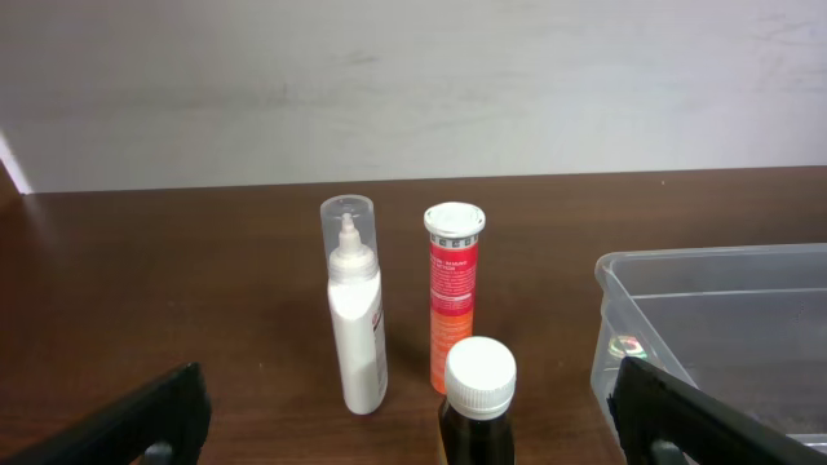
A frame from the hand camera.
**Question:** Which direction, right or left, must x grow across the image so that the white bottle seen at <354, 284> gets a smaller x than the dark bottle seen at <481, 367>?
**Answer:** Right.

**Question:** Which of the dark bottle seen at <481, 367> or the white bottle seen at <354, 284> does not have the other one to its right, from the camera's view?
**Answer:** The dark bottle.

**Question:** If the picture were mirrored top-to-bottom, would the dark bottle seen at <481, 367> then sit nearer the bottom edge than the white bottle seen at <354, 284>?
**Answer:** No.

